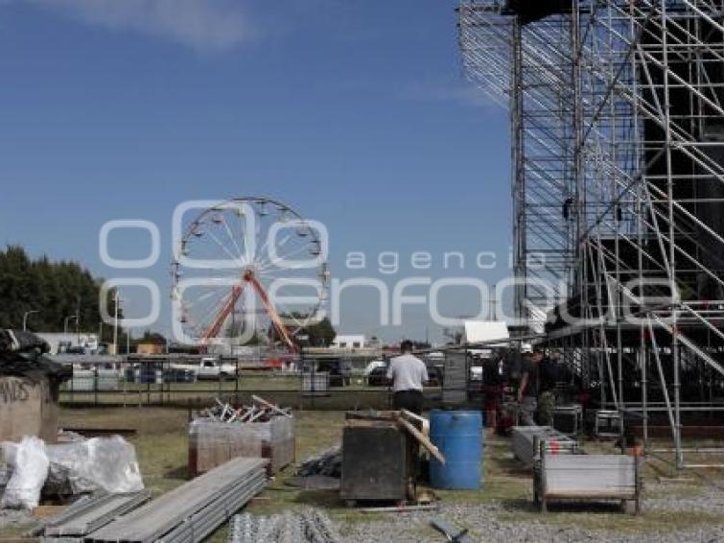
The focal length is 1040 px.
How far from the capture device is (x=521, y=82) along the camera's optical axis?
3104 centimetres

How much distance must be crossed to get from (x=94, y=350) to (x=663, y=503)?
53.0 m

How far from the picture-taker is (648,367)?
77.7ft

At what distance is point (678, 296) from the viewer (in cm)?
1490

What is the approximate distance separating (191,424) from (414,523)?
4.07 metres

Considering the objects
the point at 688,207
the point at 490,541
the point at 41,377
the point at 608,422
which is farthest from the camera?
the point at 688,207

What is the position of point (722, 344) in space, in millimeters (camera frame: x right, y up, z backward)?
(7274, -1480, -20865)

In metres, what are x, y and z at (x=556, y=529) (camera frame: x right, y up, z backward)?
(1.74, -2.30, -9.27)

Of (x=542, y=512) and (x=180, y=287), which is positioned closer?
(x=542, y=512)

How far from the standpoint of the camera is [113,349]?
74.1 metres

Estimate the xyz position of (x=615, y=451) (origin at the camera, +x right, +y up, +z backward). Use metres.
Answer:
(3.61, -2.56, -14.75)

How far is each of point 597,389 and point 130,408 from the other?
13.1 metres

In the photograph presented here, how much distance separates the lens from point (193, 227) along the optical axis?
45654mm

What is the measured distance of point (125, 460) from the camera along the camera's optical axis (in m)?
11.2

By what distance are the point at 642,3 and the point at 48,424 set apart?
39.2 ft

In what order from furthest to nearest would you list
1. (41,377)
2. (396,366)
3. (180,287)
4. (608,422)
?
(180,287) > (608,422) > (41,377) > (396,366)

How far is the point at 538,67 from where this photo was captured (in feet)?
99.6

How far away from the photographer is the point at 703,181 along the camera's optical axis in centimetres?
2029

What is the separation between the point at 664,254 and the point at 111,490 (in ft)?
26.2

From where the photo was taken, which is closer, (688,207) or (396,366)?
(396,366)

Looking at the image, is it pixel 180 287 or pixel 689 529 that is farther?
pixel 180 287

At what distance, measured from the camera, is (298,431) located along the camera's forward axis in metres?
20.3

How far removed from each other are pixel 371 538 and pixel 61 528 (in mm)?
2537
